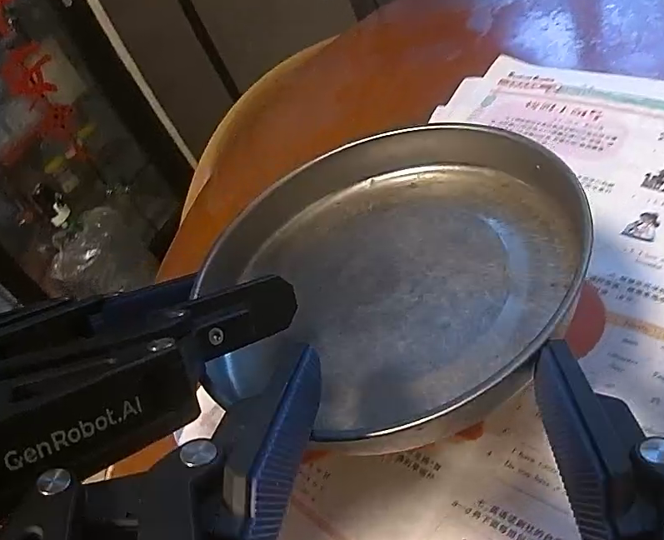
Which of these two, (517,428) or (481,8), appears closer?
(517,428)

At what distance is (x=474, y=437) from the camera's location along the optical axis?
0.688ft

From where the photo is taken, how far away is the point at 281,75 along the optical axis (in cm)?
61.8

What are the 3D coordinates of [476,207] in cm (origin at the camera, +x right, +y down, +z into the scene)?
(5.1, -2.2, 17.6)

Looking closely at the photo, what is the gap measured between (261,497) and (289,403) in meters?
0.024

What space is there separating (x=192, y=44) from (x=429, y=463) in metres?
1.292

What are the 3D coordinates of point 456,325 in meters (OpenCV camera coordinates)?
(0.037, 0.017, 0.149)

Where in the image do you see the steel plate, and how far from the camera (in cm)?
(402, 280), 17.1 cm

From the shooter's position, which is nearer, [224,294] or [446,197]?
[224,294]

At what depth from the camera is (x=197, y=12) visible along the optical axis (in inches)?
44.04

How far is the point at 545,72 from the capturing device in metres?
0.360

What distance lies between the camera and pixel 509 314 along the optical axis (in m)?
0.142

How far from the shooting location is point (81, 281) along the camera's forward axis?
1.361 m

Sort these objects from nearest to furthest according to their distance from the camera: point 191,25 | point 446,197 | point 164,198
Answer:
point 446,197, point 191,25, point 164,198

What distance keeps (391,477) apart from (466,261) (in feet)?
0.362

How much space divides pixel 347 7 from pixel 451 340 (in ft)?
2.973

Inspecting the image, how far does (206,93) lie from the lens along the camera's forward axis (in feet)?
4.528

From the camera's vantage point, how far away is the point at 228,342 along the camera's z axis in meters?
0.149
